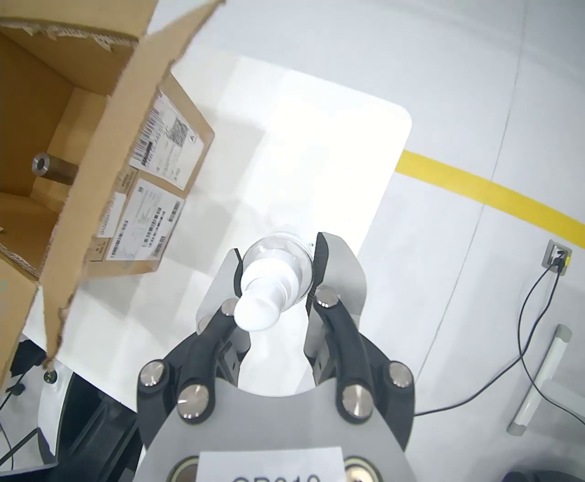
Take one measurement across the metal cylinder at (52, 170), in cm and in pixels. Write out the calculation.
Real size ≈ 3.7 cm
Endpoints: (49, 180), (58, 157)
Size in pixels = √((58 - 49)² + (180 - 157)²) = 25 px
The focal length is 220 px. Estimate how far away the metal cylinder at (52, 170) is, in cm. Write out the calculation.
Depth = focal length · real size / size in pixels = 220 · 3.7 / 25 = 32.6 cm
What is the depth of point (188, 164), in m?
0.30
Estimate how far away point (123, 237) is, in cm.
24.9
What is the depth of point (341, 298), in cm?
9.3
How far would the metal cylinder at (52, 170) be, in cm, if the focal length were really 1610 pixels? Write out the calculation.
Depth = focal length · real size / size in pixels = 1610 · 3.7 / 25 = 238.3 cm
